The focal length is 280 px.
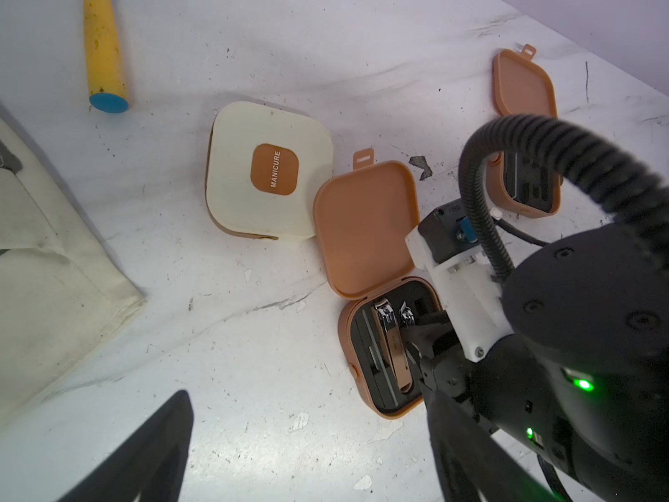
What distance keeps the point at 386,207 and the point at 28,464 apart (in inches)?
12.82

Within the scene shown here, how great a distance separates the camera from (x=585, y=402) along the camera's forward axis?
0.105 m

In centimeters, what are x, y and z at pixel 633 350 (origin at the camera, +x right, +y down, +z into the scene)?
(8.3, 2.6, 8.5)

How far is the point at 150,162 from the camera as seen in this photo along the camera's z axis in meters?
0.227

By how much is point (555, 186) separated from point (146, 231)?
48.4 cm

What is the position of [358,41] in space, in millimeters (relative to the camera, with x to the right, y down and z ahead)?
(27, -224, 322)

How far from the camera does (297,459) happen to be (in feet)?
0.807

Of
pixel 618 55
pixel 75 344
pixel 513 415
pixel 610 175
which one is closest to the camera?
pixel 610 175

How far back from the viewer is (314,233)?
9.78 inches

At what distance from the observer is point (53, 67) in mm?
207

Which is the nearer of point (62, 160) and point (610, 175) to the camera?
point (610, 175)

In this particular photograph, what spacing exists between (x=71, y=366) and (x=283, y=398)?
160 mm

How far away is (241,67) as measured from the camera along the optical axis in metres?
0.266

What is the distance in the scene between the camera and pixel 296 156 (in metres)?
0.249

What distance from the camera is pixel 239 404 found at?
23.3 cm

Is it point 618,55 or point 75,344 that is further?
point 618,55

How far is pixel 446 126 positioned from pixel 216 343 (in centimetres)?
34.4

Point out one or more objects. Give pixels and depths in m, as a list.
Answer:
- cream cloth [5, 260]: 0.180 m
- closed cream case [266, 173]: 0.236 m
